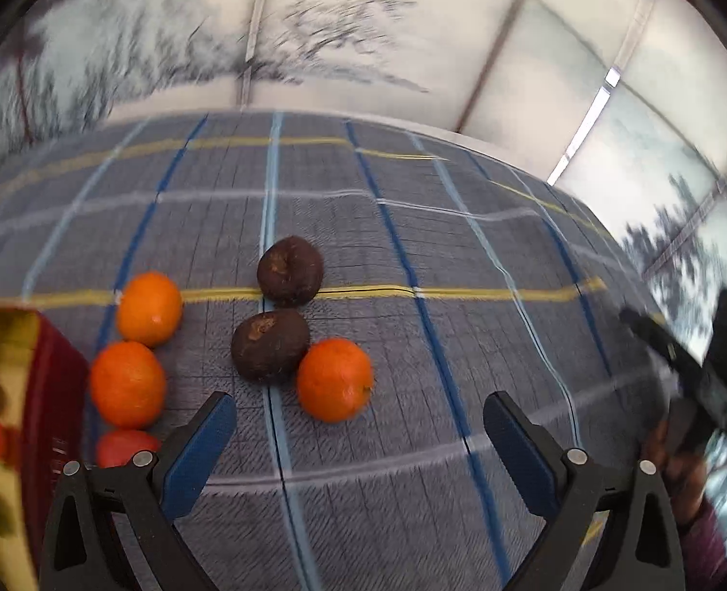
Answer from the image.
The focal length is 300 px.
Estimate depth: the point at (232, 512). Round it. 10 cm
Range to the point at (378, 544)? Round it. 10 cm
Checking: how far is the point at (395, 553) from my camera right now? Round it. 10 cm
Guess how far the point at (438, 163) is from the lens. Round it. 36 cm
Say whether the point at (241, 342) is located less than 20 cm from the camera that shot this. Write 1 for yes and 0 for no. 1
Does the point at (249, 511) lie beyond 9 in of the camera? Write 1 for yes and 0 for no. 0
